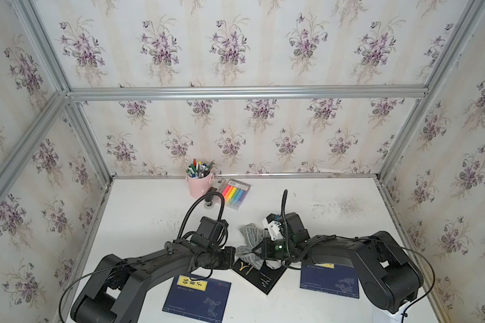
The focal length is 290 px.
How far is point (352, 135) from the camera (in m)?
1.150
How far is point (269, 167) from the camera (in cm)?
127.0
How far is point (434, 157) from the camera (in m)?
0.981
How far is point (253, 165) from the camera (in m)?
1.252
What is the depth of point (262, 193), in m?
1.179
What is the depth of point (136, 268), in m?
0.512
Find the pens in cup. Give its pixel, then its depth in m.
(198, 169), 1.127 m
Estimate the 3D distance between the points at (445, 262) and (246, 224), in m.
0.663
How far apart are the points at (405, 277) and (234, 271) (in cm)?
52.7
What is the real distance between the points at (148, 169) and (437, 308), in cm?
117.1
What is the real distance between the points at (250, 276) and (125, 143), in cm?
71.8
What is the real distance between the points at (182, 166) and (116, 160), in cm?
26.9
